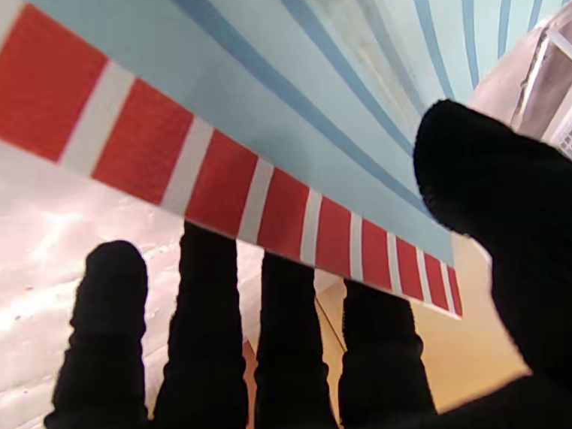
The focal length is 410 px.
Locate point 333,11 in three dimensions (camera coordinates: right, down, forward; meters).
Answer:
(0.014, -0.060, 0.118)

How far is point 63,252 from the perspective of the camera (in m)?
0.162

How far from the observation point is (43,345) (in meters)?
0.232

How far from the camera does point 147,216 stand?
17.0 centimetres

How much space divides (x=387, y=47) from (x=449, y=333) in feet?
1.376

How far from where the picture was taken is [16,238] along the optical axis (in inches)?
5.56

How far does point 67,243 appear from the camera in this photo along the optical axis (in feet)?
0.518

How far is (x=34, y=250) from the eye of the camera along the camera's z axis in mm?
152

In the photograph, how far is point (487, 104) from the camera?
9.82 inches

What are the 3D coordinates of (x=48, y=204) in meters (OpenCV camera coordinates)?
(-0.075, -0.003, 0.134)

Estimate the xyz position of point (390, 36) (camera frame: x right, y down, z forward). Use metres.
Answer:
(0.037, -0.063, 0.140)

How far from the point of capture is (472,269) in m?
0.469

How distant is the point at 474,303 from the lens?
46.5 centimetres
